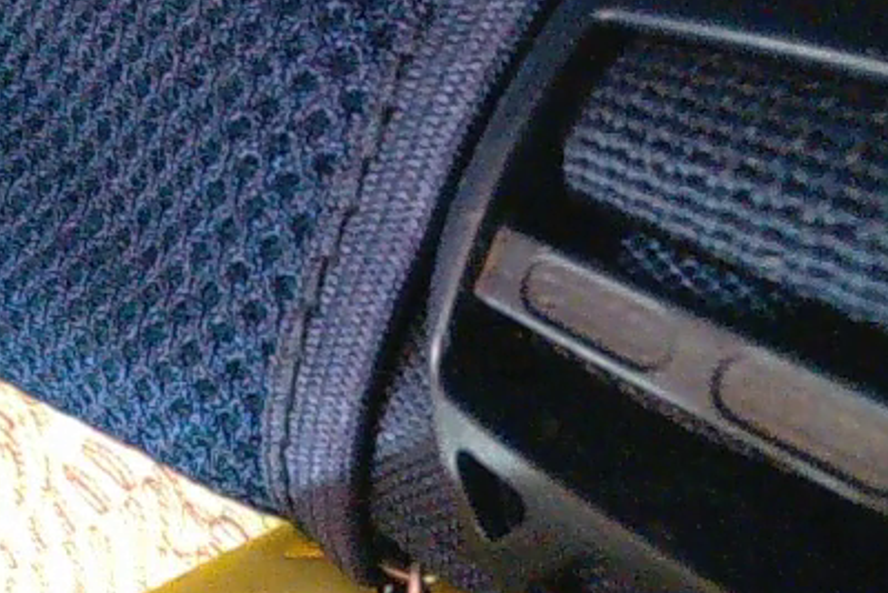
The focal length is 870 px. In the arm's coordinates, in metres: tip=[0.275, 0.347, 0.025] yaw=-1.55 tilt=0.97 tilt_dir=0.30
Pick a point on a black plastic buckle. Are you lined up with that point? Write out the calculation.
Black plastic buckle: at (636, 451)
Going straight down, the gripper lands at: (403, 543)
Gap right in the picture ≈ 0.030 m
Gap up in the picture ≈ -0.001 m
Picture right, in the arm's axes = (cos(yaw), sin(yaw)) = (cos(-1.55), sin(-1.55)) = (0.021, -1.000)
Picture up, in the arm's axes = (-sin(yaw), cos(yaw)) = (1.000, 0.021)
Move = gap right × picture right + gap up × picture up = 0.030 × (0.021, -1.000) + (-0.001) × (1.000, 0.021) = (0.000, -0.030) m
New position = tip + move = (0.275, 0.347) + (0.000, -0.030) = (0.275, 0.317) m
Distance to move = √(0.000² + (-0.030)²) = 0.030 m
Lined up (within 0.02 m)? 0.030 ≥ 0.02, so no
